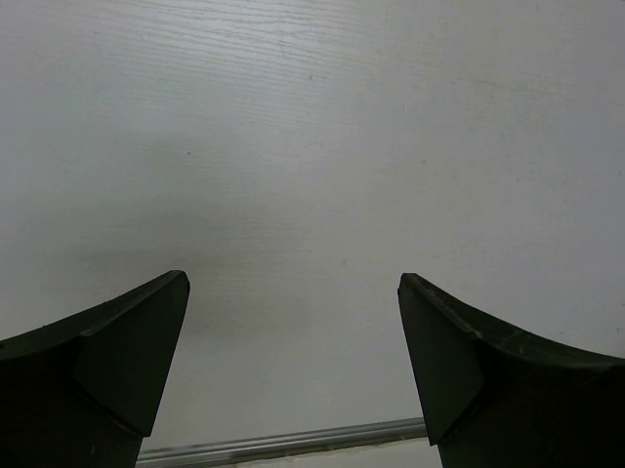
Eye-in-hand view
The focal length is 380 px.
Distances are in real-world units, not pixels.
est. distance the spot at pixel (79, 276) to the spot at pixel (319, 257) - 8.1 inches
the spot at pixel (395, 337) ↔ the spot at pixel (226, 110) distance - 11.3 inches
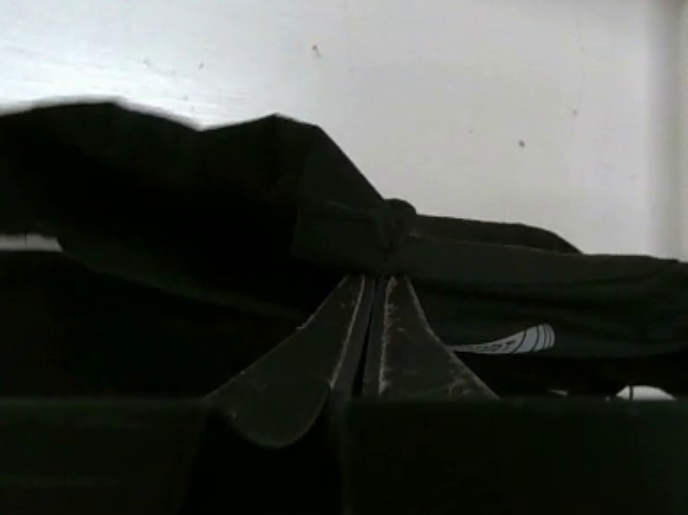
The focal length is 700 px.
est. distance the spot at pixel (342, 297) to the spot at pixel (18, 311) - 14.7 inches
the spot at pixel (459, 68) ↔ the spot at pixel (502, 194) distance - 4.5 inches
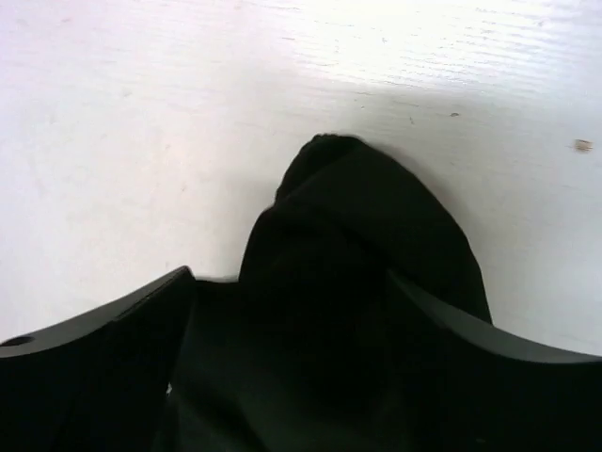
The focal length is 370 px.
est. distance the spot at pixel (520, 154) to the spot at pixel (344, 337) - 4.4 inches
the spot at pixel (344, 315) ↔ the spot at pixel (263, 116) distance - 4.4 inches
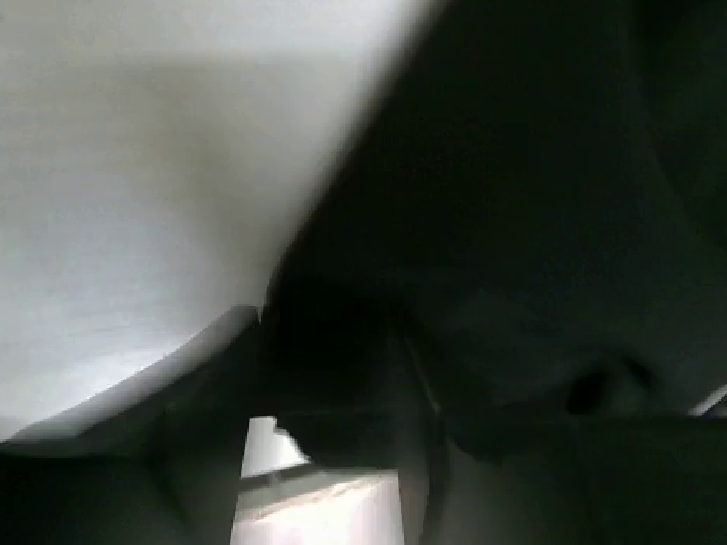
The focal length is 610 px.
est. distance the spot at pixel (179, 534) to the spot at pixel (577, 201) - 4.4 inches
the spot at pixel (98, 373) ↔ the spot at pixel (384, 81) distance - 4.0 inches
